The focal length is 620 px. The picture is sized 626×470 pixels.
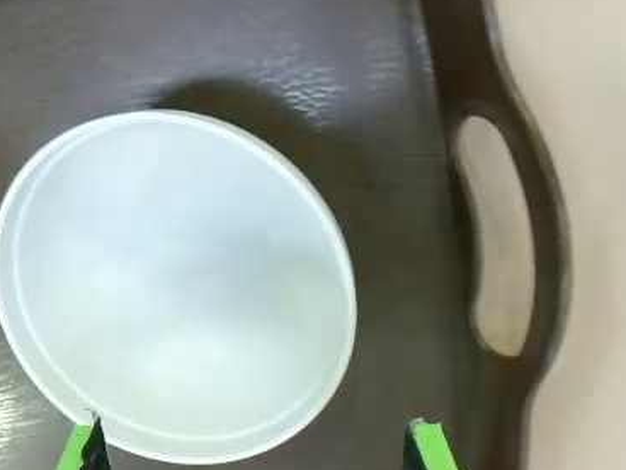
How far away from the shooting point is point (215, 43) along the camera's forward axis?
20.3cm

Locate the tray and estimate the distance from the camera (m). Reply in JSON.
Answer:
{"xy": [444, 40], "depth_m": 0.190}

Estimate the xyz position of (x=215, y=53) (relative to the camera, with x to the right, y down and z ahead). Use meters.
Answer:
(-0.032, -0.062, 0.204)

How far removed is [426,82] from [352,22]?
31mm

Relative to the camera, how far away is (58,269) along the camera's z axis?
0.674ft

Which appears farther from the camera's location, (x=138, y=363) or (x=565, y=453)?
(x=565, y=453)

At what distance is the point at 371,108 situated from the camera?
0.20m

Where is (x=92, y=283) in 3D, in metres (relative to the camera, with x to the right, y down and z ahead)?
(-0.082, 0.018, 0.222)

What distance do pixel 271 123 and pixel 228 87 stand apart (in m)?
0.02

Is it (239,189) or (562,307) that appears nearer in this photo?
(562,307)

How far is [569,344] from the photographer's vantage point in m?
0.23

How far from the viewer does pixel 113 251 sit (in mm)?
227

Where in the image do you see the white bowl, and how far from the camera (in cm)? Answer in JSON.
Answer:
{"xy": [172, 286], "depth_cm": 22.9}

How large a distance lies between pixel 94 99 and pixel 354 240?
10.8cm

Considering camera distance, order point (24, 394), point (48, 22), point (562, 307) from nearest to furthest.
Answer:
point (562, 307) → point (48, 22) → point (24, 394)

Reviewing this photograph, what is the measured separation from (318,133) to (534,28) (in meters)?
0.08

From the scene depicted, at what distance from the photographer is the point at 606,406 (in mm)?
236

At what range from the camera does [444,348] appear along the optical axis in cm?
23.1

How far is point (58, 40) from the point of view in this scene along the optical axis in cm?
20.6
